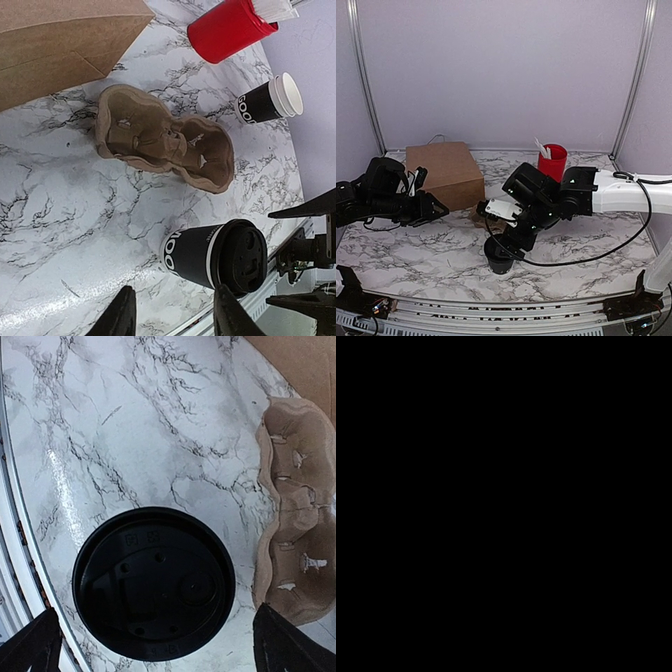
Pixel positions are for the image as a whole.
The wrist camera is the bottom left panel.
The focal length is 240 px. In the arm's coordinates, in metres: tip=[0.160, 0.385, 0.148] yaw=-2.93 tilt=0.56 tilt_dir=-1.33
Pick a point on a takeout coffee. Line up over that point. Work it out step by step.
Takeout coffee: at (154, 582)
Going straight down, the gripper lands at: (157, 611)
Offset right in the picture ≈ -0.001 m
Offset up in the picture ≈ 0.015 m
Picture right, in the arm's axes = (cos(yaw), sin(yaw)) = (cos(-2.93), sin(-2.93)) = (-0.978, -0.210)
Picture up, in the arm's axes = (-sin(yaw), cos(yaw)) = (0.210, -0.978)
Move = offset right * picture right + offset up * picture up = -0.001 * (-0.978, -0.210) + 0.015 * (0.210, -0.978) = (0.004, -0.014) m
Target = tip + move = (0.160, 0.385) + (0.004, -0.014) = (0.164, 0.371) m
Distance to move = sqrt(0.004^2 + (-0.014)^2) = 0.015 m
Lined up before the move (within 0.02 m)? 0.015 < 0.02, so yes
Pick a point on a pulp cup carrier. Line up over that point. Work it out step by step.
Pulp cup carrier: at (300, 518)
Going straight down, the gripper lands at: (157, 611)
Offset right in the picture ≈ 0.129 m
Offset up in the picture ≈ 0.046 m
Picture right, in the arm's axes = (cos(yaw), sin(yaw)) = (cos(-2.93), sin(-2.93)) = (-0.978, -0.210)
Picture up, in the arm's axes = (-sin(yaw), cos(yaw)) = (0.210, -0.978)
Move = offset right * picture right + offset up * picture up = 0.129 * (-0.978, -0.210) + 0.046 * (0.210, -0.978) = (-0.117, -0.072) m
Target = tip + move = (0.160, 0.385) + (-0.117, -0.072) = (0.043, 0.313) m
Distance to move = sqrt((-0.117)^2 + (-0.072)^2) = 0.137 m
Lined up before the move (within 0.02 m)? 0.137 >= 0.02, so no
